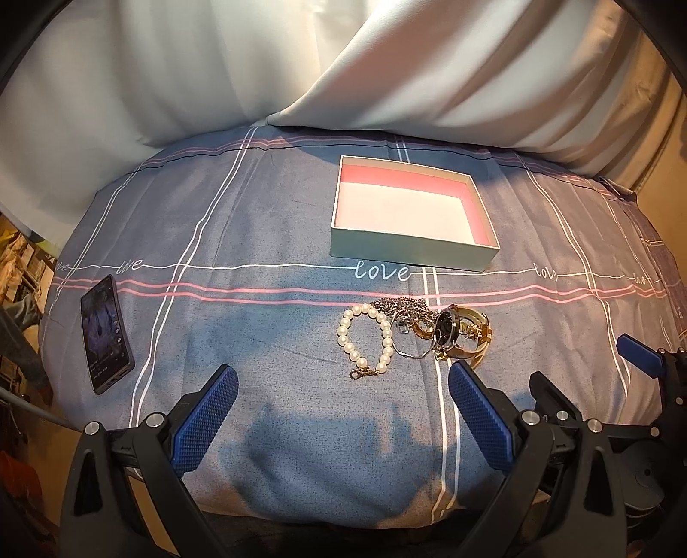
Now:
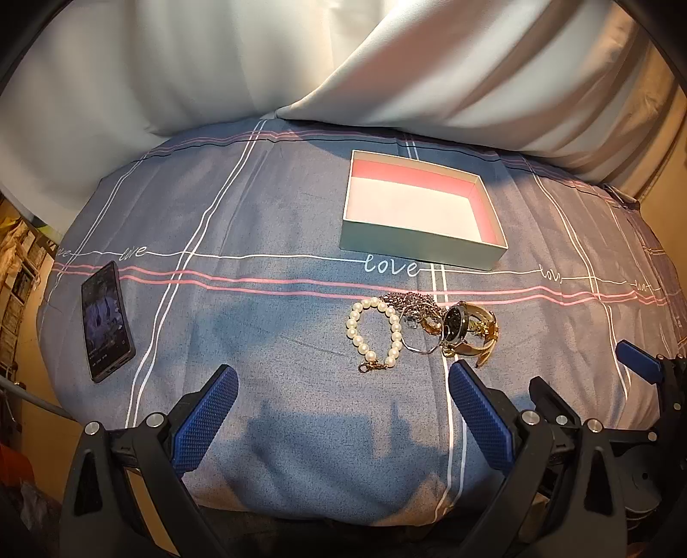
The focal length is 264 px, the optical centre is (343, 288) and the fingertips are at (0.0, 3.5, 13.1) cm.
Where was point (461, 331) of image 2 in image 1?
[453, 334]
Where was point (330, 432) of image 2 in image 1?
[323, 439]
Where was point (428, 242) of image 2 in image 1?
[418, 246]
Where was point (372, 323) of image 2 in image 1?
[363, 330]
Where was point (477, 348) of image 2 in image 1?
[469, 351]
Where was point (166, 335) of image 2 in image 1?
[163, 347]
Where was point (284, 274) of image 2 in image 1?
[276, 283]
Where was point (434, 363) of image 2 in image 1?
[426, 368]
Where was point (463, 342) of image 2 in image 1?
[455, 346]
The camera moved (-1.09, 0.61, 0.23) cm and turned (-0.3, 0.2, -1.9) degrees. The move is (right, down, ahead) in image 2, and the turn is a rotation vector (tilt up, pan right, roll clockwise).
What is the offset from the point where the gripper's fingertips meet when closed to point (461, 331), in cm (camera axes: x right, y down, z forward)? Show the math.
Match in image 1: (453, 334)
Lens distortion: too large to triangulate
Depth by eye ≈ 23.0 cm
Right of the camera ≈ 11.2 cm
Down from the camera ≈ 4.0 cm
Offset = (right, down, depth) - fingertips = (11.2, 4.0, 23.0) - (0.0, 3.5, 13.1) = (11.2, 0.5, 9.9) cm
Would the fingertips close on that exact spot? no
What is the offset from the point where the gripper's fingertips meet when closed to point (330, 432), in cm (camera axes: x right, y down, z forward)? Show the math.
Match in image 1: (323, 439)
Lens distortion: too large to triangulate
Depth by eye ≈ 19.2 cm
Right of the camera ≈ -1.0 cm
Down from the camera ≈ 11.7 cm
Offset = (right, down, depth) - fingertips = (-1.0, 11.7, 19.2) - (0.0, 3.5, 13.1) = (-1.0, 8.2, 6.1) cm
Would the fingertips close on that exact spot? no
